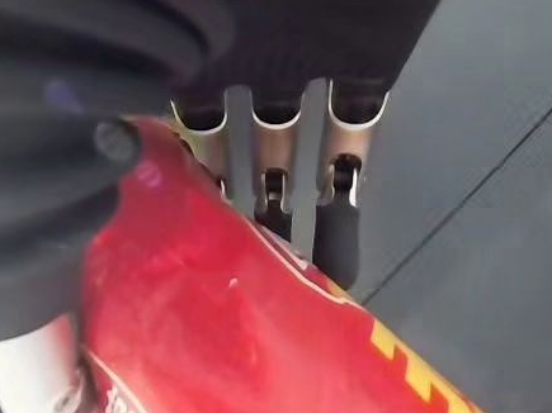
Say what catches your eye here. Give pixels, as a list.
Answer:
- red can (273,394)

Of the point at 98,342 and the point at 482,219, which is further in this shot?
the point at 482,219

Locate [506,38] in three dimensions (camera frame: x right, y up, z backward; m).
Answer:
(0.172, 0.124, -0.335)

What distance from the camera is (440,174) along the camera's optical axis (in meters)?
0.351

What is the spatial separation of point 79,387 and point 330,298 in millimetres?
62

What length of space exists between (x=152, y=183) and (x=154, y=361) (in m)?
0.043

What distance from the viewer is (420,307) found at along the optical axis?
0.356 metres

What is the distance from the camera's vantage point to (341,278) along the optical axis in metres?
0.149

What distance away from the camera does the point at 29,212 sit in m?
0.055

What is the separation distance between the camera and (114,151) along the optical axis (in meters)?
0.062

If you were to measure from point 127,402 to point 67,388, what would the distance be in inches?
0.50

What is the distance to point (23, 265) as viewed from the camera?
0.058 meters

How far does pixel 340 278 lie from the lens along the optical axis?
0.489 ft

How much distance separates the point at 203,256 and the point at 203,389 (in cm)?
3.1

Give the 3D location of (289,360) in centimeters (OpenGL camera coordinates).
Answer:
(0.3, -3.4, -8.6)

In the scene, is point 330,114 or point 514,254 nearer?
point 330,114

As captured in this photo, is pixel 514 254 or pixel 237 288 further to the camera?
pixel 514 254

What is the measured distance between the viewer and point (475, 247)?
341 millimetres
